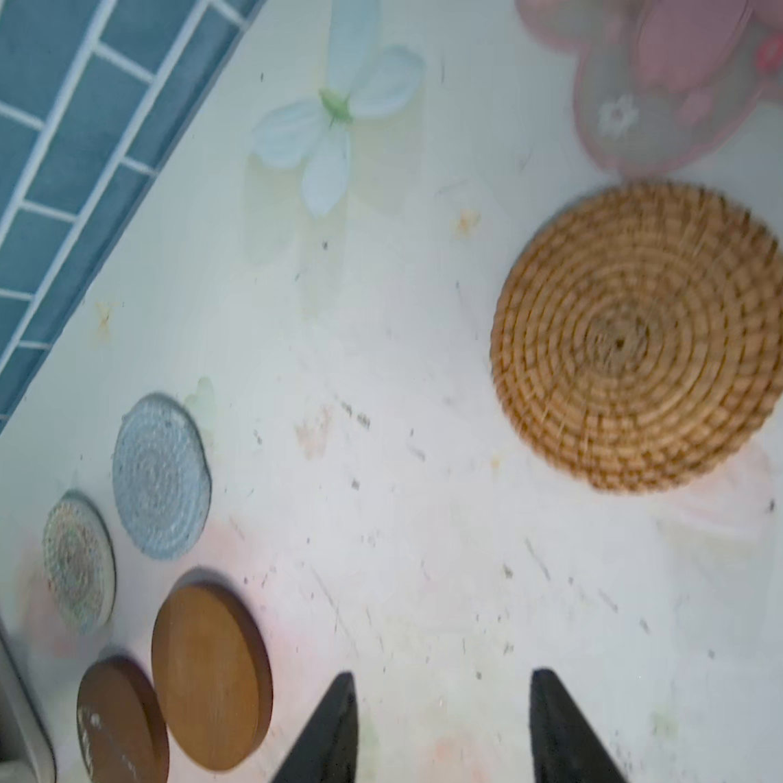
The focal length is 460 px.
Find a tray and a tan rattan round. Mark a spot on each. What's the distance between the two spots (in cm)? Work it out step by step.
Tray: at (4, 669), depth ≈ 45.7 cm
Tan rattan round: at (645, 334), depth ≈ 17.4 cm
Offset across the image ≈ 56.7 cm
Depth offset = 45.7 - 17.4 = 28.3 cm
Distance = √(offset across the image² + depth offset²) = √(56.7² + 28.3²) = 63.4 cm
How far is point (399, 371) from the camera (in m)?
0.232
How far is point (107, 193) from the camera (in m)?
0.356
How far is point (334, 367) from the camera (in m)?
0.252
